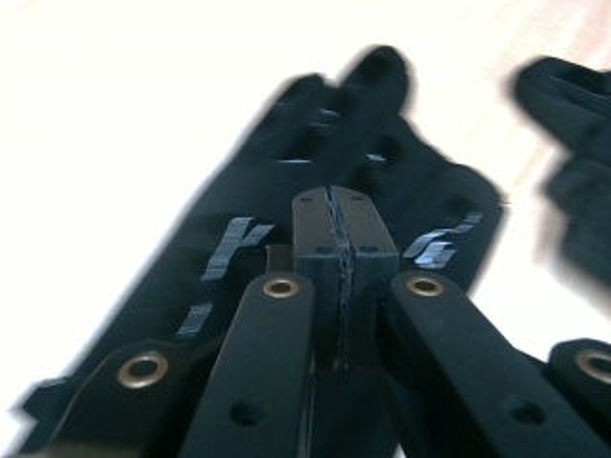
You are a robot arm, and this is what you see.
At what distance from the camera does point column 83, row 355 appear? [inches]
~5.1 in
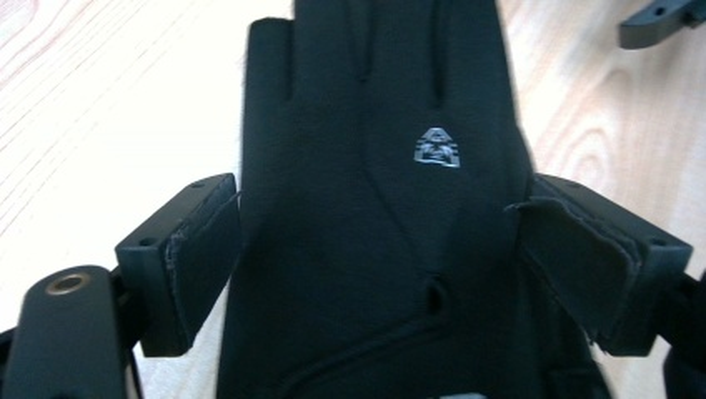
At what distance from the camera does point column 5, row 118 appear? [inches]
~5.4 in
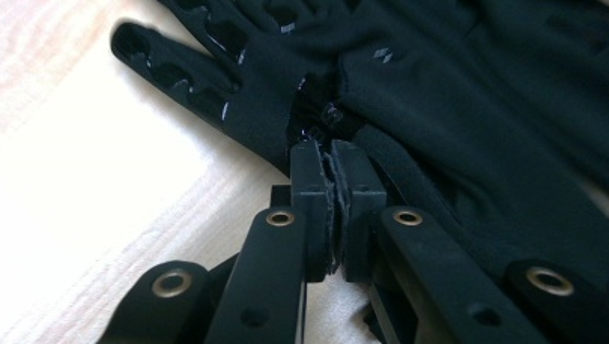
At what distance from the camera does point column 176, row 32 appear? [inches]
~5.0 in
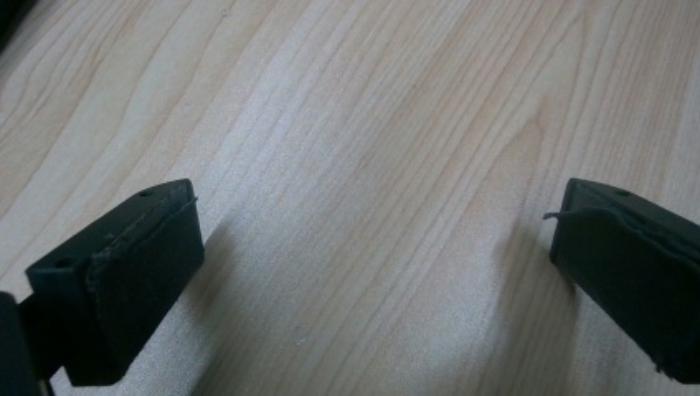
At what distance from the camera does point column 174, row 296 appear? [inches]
~2.9 in
